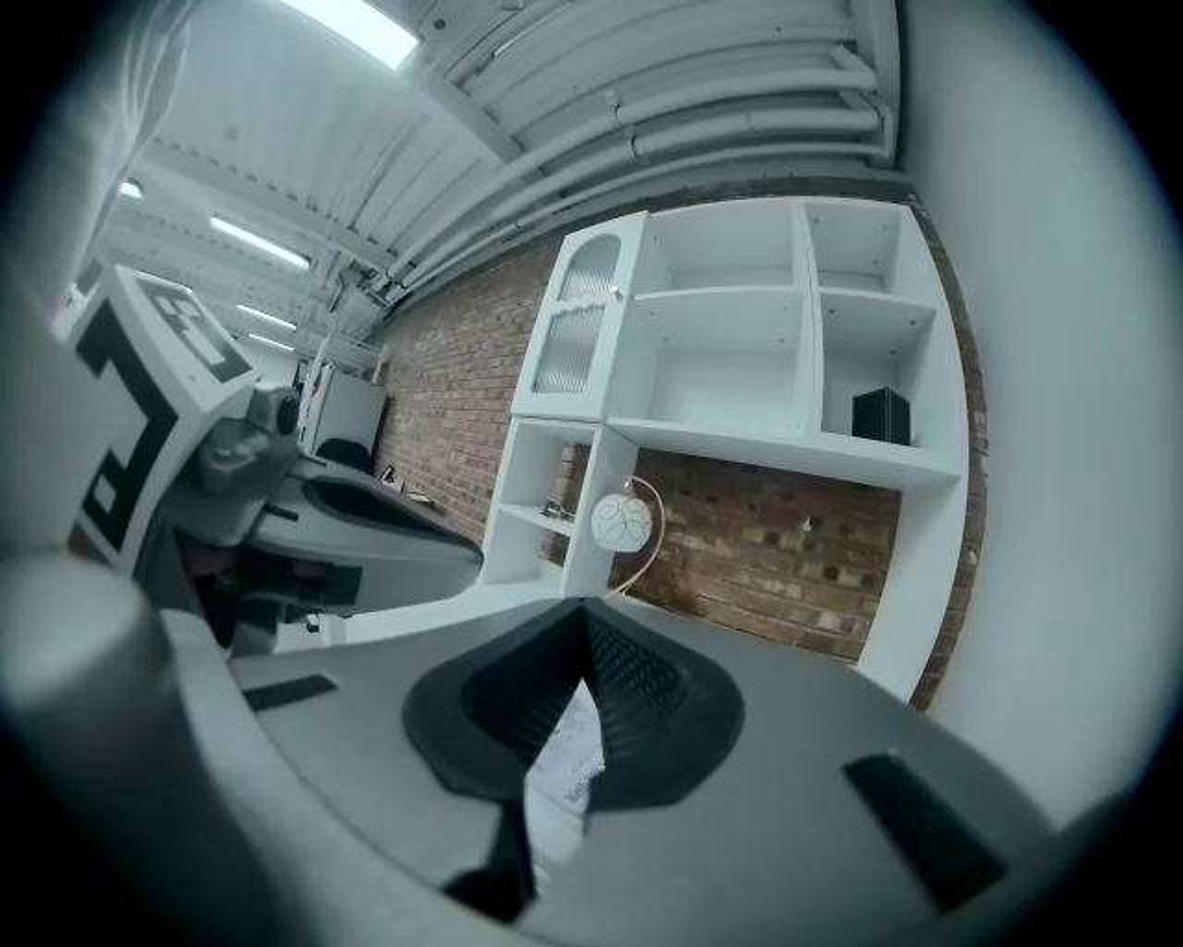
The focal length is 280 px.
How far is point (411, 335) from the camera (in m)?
2.23
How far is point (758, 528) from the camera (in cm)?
65.5
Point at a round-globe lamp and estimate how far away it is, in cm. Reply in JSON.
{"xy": [623, 522], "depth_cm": 54.0}
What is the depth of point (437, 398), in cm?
166.3
